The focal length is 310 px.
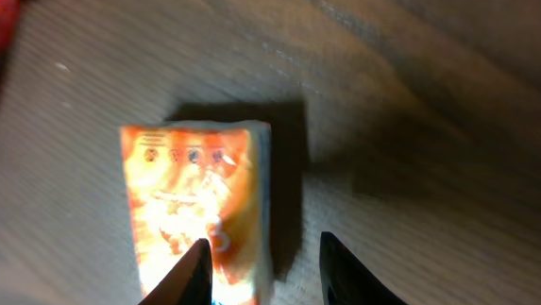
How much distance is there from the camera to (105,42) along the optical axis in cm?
12.9

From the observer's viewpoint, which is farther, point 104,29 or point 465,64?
point 104,29

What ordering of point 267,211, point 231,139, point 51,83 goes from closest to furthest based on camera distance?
1. point 231,139
2. point 267,211
3. point 51,83

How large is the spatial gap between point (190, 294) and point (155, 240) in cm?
4.4

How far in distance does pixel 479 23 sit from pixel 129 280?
0.598ft

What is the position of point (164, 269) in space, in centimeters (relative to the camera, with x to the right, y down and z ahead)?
(-3.8, 4.2, 10.9)

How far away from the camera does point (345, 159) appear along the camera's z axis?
11.4 centimetres

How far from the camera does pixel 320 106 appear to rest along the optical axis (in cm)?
11.2

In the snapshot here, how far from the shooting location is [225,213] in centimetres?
9.8

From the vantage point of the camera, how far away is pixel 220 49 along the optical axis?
0.383 ft

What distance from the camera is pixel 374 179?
0.113m

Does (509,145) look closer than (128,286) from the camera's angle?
Yes

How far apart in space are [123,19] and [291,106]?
0.262 feet

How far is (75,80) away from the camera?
137 millimetres

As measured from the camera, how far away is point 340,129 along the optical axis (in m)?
0.112

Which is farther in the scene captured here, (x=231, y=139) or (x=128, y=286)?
(x=128, y=286)

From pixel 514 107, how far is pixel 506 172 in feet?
0.069

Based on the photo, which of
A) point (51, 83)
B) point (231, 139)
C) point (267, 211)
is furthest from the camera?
point (51, 83)

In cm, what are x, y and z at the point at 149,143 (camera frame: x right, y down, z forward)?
(-4.0, -0.3, 10.0)

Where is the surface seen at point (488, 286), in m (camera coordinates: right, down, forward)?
(0.077, 0.047, 0.110)

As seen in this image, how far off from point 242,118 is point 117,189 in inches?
2.89

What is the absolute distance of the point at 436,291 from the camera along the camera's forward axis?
4.55 inches

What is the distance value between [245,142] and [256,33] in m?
0.045
